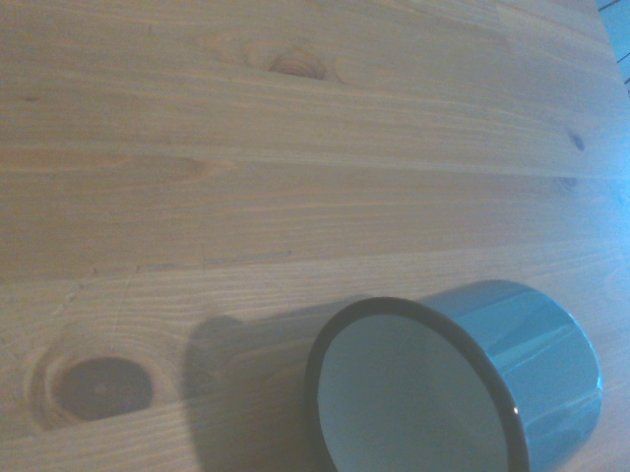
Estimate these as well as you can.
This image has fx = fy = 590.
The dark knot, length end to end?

1.2 inches

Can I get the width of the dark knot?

0.8 inches

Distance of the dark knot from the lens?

7.7 inches

